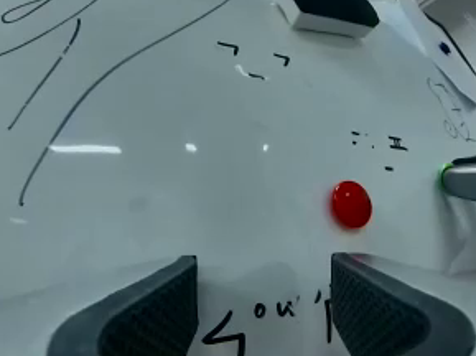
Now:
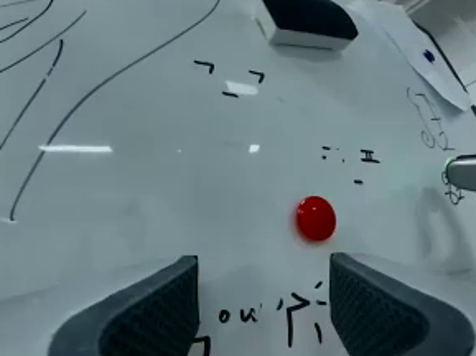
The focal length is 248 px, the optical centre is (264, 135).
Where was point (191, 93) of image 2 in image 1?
[213, 76]
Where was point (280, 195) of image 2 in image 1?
[308, 184]
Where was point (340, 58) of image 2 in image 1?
[361, 45]
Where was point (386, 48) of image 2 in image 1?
[405, 37]
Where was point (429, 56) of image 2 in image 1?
[444, 49]
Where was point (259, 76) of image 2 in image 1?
[284, 60]
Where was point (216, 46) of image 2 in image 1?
[238, 30]
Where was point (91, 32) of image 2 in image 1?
[110, 12]
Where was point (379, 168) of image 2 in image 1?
[407, 156]
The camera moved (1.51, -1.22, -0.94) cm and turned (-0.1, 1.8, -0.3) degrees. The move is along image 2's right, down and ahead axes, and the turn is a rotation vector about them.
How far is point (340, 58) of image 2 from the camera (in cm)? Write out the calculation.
Same point in image 1: (361, 45)
Lens distortion: too large to triangulate
Depth ≈ 28.2 cm
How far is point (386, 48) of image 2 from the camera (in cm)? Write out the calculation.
Same point in image 1: (405, 37)
Lens distortion: too large to triangulate
Depth ≈ 36.6 cm
